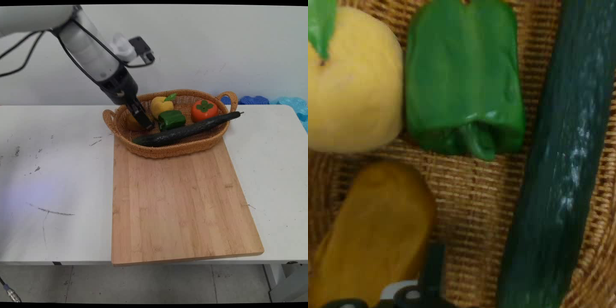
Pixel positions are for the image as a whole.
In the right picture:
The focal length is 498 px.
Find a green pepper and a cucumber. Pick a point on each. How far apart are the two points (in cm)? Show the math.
Green pepper: pixel (465, 78), depth ≈ 25.1 cm
Cucumber: pixel (567, 157), depth ≈ 26.2 cm
Gap in the image plane ≈ 6.6 cm
Depth gap = 26.2 - 25.1 = 1.1 cm
Total distance = sqrt(gap in the image plane^2 + depth gap^2) = sqrt(6.6^2 + 1.1^2) = 6.7 cm
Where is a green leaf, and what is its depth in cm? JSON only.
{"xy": [317, 23], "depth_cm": 25.0}
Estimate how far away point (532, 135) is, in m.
0.28
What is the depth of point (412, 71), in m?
0.26
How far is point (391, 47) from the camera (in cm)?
25.9
